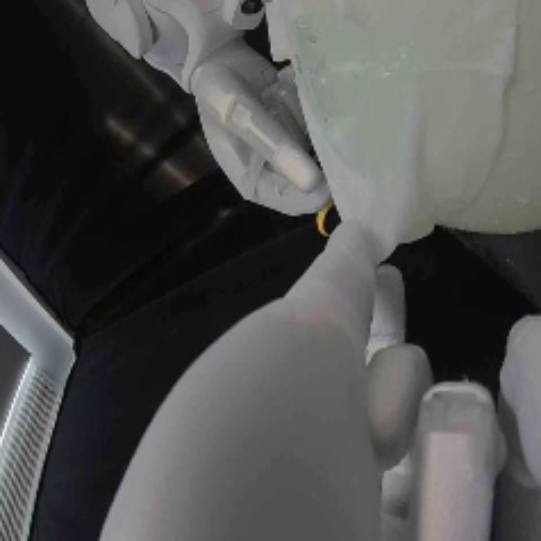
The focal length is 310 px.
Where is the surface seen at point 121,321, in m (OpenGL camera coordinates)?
(-0.648, -0.150, -1.278)

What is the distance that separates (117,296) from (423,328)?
1.267m

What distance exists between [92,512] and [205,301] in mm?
654

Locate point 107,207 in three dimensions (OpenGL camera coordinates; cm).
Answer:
(-63.0, 21.6, -115.3)

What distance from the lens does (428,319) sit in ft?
1.943

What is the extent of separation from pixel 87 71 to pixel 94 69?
26mm

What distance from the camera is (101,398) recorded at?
3.431 feet

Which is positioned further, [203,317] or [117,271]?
[117,271]

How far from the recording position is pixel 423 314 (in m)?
0.605

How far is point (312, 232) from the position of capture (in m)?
0.968

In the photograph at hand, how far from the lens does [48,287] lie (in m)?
1.308

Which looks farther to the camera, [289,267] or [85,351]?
[85,351]

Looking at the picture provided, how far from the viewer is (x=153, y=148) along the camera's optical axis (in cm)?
105.6

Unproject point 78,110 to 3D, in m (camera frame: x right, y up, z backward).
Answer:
(-0.657, 0.465, -0.955)

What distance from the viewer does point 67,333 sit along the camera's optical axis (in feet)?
4.601

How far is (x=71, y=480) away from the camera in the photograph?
2.870ft

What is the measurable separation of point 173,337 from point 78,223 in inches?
23.65

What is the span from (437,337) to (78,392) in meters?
1.364

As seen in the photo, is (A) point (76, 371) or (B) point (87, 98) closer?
(B) point (87, 98)

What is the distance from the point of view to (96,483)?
80.8 centimetres

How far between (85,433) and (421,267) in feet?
3.920
